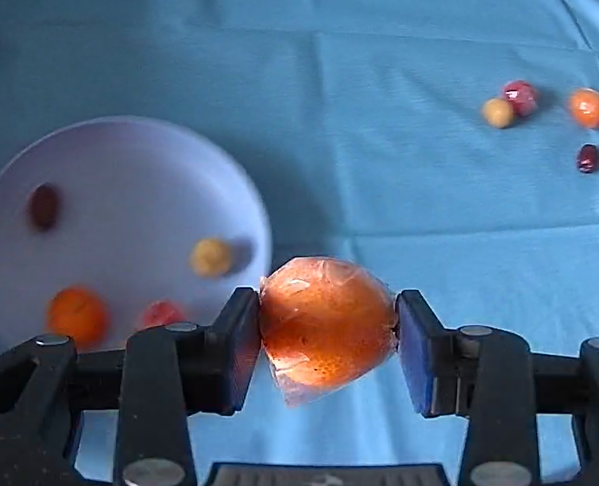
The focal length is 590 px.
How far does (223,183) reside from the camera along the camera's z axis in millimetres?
408

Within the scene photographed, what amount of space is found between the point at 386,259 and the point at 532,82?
262 mm

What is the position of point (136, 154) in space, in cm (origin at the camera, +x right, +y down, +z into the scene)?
(-11.8, -6.2, 41.2)

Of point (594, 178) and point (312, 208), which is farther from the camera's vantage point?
point (594, 178)

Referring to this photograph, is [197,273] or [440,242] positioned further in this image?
[440,242]

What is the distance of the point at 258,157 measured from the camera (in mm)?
448

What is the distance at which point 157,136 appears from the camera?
41.2cm

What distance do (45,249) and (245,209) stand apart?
0.140 metres

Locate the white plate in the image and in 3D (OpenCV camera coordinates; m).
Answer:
(126,154), at (-0.125, -0.061, 0.411)

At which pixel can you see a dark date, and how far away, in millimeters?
(587, 160), 478 millimeters

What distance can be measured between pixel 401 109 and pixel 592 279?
0.216 m

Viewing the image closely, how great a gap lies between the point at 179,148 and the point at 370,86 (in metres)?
0.186

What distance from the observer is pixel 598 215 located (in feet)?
1.535

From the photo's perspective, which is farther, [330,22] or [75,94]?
[330,22]

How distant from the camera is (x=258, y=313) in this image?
0.447 ft

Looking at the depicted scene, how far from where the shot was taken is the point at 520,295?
42.1 cm

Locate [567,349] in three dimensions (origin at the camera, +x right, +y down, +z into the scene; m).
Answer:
(0.196, 0.084, 0.402)

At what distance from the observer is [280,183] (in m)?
0.440

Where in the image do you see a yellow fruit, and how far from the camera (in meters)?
(211, 259), 0.377 meters

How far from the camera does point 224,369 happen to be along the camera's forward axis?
10.3cm

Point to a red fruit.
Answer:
[162, 313]
